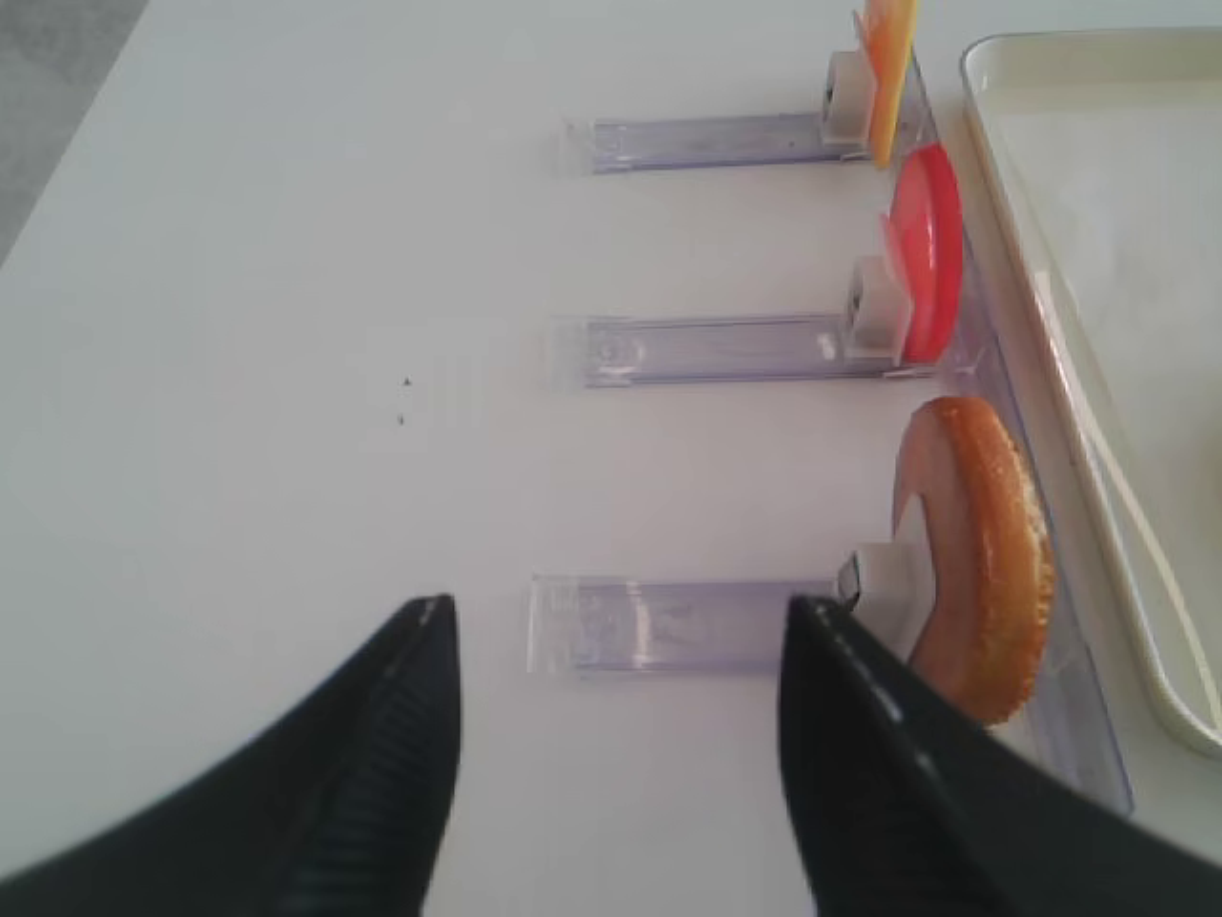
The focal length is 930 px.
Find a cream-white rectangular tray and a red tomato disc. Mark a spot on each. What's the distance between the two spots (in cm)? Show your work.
Cream-white rectangular tray: at (1096, 125), depth: about 46.7 cm
Red tomato disc: at (927, 214), depth: about 34.4 cm
Offset in the image plane: about 14.3 cm
Depth offset = 46.7 - 34.4 = 12.3 cm
Straight-line distance = sqrt(offset in the image plane^2 + depth offset^2) = sqrt(14.3^2 + 12.3^2) = 18.9 cm
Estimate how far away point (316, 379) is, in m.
0.408
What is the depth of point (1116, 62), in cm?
48.6
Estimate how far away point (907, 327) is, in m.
0.361
